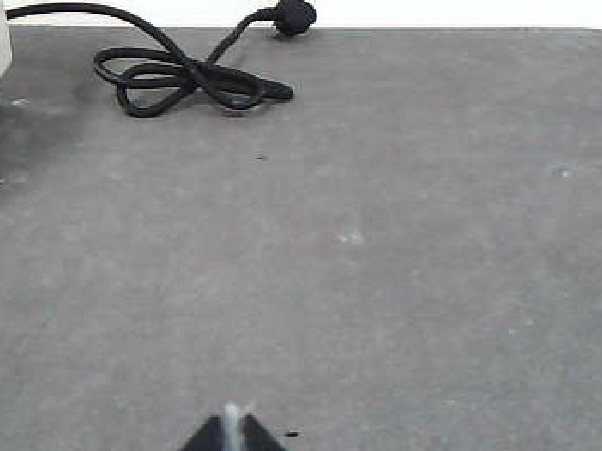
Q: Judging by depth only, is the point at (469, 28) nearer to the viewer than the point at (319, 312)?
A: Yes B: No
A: B
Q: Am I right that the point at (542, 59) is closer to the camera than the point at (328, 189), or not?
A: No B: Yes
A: A
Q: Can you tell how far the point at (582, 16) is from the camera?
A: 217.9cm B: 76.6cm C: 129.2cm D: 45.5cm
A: B
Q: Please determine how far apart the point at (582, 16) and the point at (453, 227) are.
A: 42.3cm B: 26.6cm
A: A
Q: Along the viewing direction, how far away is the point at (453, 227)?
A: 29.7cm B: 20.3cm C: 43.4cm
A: C
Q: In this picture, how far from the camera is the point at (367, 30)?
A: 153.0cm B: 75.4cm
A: B
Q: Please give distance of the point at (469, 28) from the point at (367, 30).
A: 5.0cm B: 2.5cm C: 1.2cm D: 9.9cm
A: D
